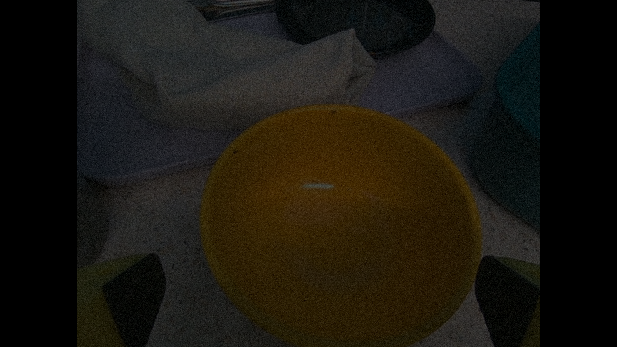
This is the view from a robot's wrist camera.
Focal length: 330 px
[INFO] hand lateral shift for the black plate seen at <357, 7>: right by 1.4 inches
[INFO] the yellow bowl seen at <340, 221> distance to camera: 7.0 inches
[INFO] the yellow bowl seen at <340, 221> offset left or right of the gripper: right by 0.4 inches
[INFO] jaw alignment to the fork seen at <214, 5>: left by 4.2 inches; up by 2.3 inches
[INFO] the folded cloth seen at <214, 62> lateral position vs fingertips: left by 3.0 inches
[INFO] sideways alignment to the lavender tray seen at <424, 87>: right by 3.3 inches
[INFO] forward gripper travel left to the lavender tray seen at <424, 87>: 7.7 inches
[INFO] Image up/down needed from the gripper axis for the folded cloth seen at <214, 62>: up
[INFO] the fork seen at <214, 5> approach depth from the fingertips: 11.2 inches
